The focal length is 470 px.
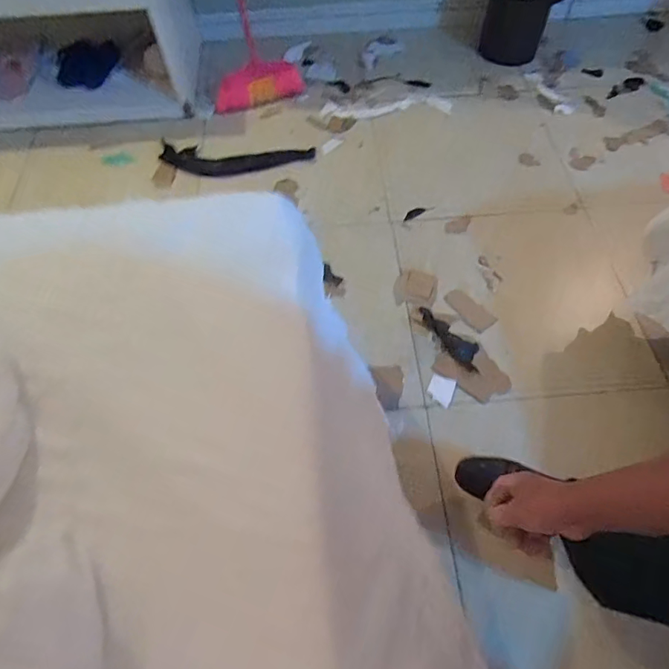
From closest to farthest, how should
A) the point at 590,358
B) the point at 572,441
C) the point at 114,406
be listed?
the point at 114,406, the point at 572,441, the point at 590,358

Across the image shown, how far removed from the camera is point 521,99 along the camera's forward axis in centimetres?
163.1

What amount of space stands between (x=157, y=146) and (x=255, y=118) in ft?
1.125

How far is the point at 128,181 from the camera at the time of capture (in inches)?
59.30

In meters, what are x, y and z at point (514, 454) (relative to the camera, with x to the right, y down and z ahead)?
(0.416, 0.277, 1.083)

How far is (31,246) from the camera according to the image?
65.6 centimetres

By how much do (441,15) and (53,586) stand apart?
209.1cm

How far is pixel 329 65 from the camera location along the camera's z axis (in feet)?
5.683

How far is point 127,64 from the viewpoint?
171.9 cm

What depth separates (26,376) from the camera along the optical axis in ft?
1.981

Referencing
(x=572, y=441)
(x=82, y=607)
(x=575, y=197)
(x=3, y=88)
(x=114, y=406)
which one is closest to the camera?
(x=82, y=607)

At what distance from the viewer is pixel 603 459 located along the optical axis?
1.075 meters

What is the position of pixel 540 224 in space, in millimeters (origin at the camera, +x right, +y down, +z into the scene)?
(633, -340, 1447)

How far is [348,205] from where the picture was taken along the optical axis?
1.439 metres

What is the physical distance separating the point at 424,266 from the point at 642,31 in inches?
59.14

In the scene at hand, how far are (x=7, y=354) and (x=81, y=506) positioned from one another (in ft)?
0.775

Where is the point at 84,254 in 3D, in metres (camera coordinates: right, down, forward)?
(-0.360, -0.115, 0.676)

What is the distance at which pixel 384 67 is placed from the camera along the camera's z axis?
1.745 metres

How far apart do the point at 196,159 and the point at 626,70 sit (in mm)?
1633

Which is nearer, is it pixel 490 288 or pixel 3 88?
pixel 490 288

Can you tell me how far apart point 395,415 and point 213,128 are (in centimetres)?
116.3

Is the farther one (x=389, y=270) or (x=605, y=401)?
(x=389, y=270)
